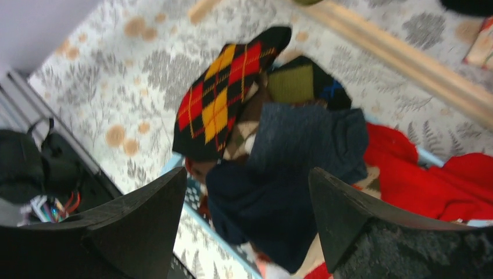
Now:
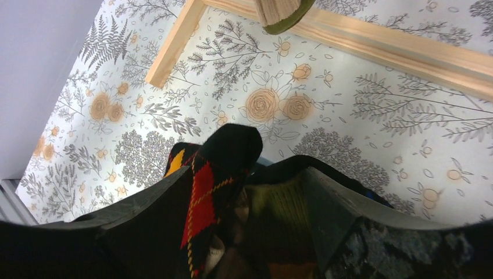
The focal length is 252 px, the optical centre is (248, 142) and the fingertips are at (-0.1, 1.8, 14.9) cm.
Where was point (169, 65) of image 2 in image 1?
[206, 10]
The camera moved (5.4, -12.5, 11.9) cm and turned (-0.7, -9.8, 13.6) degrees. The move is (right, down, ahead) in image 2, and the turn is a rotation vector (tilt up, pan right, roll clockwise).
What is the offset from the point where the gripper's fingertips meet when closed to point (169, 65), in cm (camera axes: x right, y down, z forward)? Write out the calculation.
Same point in image 1: (206, 10)
Lens distortion: small
Corrected for the turn = (206, 10) rotated by (0.7, 9.8, -13.6) degrees = (219, 18)
Shift in x = 219 − 169 = 50 px
Pixels from centre = 219 − 248 = -29 px
Depth = (focal length × move right − pixels from centre × move ahead) ÷ shift = (252 × 5.4 − (-29) × 11.9) ÷ 50 = (1360.8 − (-345.1)) ÷ 50 = 1705.9 ÷ 50 = 34.1 cm
Right of the camera = (x − centre x) × depth ÷ focal length = (169 − 248) × 34.1 ÷ 252 = -10.7 cm
Down from the camera = (y − centre y) × depth ÷ focal length = (65 − 142) × 34.1 ÷ 252 = -10.4 cm
From the fingertips = (right, down, depth) − fingertips = (-10.7, -10.4, 34.1) − (-0.1, 1.8, 14.9) = (-10.6, -12.2, 19.2) cm
Would the fingertips close on that exact spot? no
